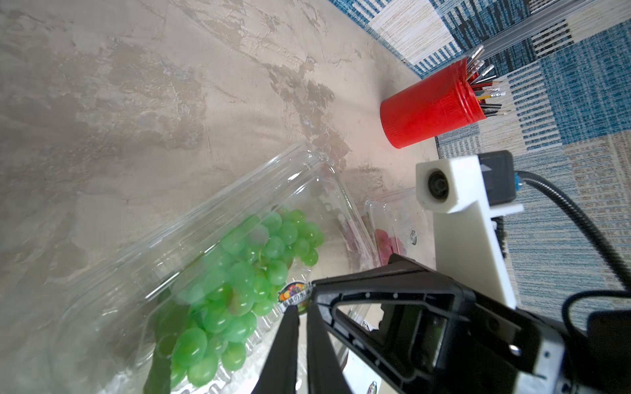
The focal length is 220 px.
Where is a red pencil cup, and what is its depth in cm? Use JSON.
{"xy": [437, 105], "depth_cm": 38.3}
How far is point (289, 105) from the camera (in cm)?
29.1
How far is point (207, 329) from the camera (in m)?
0.141
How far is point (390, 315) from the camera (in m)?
0.142
